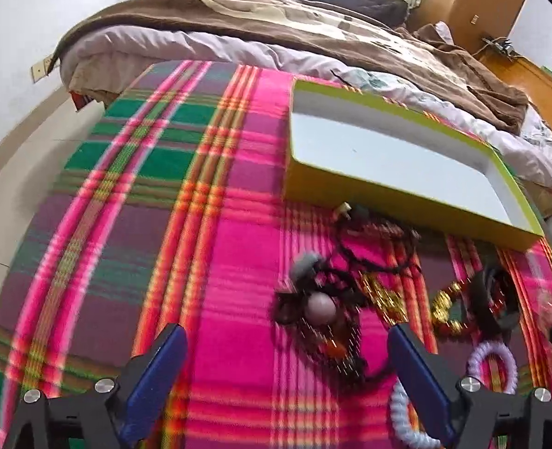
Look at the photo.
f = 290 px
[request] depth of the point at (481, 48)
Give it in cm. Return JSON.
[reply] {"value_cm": 141}
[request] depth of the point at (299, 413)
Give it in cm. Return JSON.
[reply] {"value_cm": 11}
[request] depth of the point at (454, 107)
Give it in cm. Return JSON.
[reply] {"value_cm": 70}
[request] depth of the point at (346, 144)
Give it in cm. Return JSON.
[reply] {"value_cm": 26}
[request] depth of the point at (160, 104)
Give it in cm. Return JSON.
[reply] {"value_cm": 25}
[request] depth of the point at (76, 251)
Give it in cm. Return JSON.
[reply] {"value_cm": 14}
